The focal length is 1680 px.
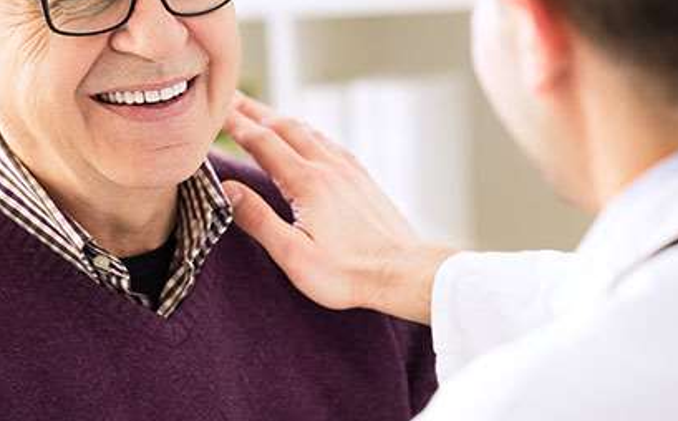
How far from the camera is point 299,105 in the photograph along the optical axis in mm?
2196

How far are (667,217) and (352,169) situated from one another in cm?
73

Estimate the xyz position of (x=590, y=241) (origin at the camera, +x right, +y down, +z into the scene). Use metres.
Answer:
(0.15, 0.02, 1.02)

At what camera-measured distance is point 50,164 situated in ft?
4.92

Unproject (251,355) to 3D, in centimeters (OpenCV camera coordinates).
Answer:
(-8, 14, 160)

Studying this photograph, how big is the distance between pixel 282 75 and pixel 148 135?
73cm

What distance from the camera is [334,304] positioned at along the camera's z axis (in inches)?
62.4

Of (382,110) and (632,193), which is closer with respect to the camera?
(632,193)

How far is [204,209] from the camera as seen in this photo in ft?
5.25

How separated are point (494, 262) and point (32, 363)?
1.38ft

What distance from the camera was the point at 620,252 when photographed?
0.97m

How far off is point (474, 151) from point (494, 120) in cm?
6

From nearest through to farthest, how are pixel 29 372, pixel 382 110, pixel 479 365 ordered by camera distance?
pixel 479 365
pixel 29 372
pixel 382 110

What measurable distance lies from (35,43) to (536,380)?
0.71 meters

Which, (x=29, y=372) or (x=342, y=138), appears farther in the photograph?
(x=342, y=138)

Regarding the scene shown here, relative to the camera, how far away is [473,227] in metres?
2.47

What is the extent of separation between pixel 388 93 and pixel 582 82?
121cm

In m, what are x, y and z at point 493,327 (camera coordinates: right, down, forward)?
(0.14, 0.10, 1.49)

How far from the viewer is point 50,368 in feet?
4.81

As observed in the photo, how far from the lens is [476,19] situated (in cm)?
106

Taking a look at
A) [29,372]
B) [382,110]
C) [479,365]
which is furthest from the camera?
[382,110]

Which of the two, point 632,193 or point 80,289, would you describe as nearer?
point 632,193

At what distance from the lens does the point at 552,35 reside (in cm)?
99
